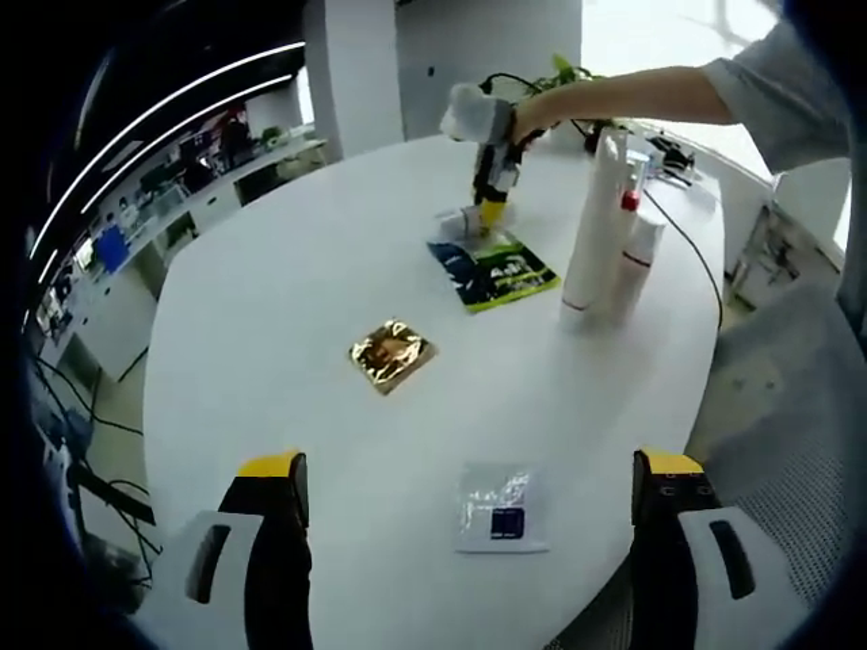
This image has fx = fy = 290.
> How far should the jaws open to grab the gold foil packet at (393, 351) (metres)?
I'd put it at 0.062 metres.
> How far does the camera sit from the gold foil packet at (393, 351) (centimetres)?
That's 26.0 centimetres.
